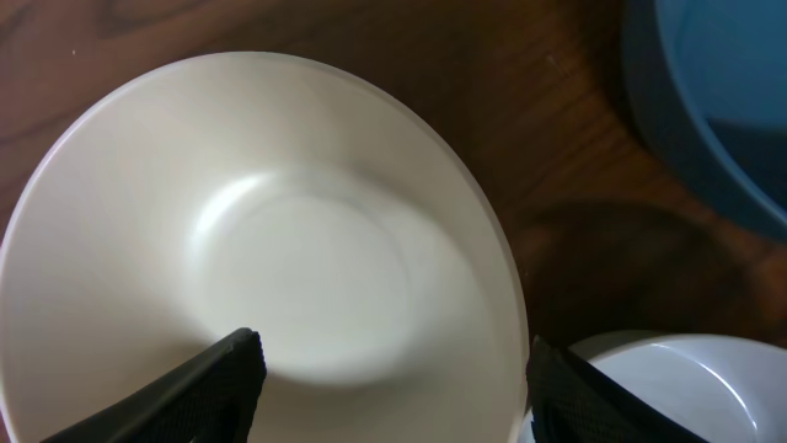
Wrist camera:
* **horizontal and vertical fingertip correction for the blue bowl at x=703, y=44:** 12.1 cm to the right, 6.9 cm up
* **forward reach from the fingertips to the blue bowl at x=703, y=44:** 9.7 cm
